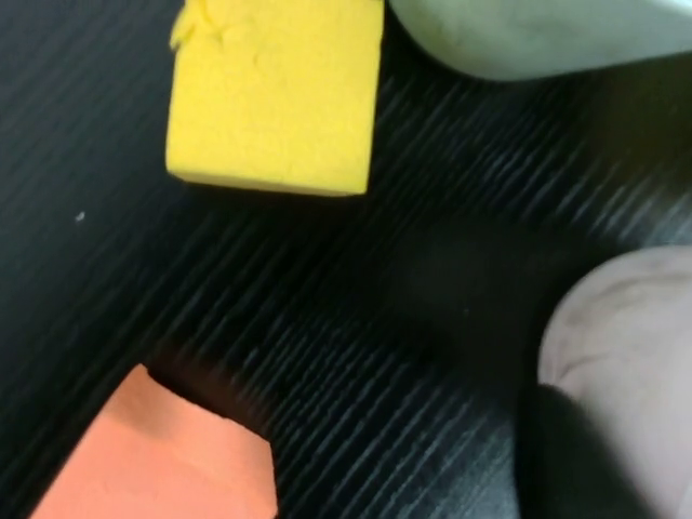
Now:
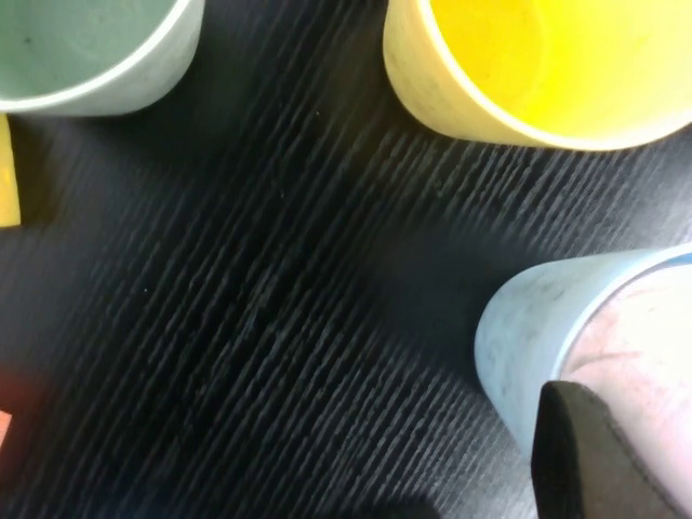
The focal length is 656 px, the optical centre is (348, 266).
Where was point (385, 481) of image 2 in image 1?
out of view
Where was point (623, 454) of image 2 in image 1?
on the gripper
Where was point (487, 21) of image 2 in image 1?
out of view
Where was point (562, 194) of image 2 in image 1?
out of view
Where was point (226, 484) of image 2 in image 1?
out of view
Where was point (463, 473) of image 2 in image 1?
out of view
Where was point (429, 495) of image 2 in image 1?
out of view
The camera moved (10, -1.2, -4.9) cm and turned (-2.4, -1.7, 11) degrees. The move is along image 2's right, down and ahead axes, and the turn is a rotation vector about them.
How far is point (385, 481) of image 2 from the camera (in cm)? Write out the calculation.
Same point in image 1: out of view, so can't triangulate
Depth ≈ 22.8 cm
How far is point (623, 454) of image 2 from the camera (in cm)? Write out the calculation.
Same point in image 1: it moves with the camera, so can't triangulate
Depth ≈ 8.9 cm
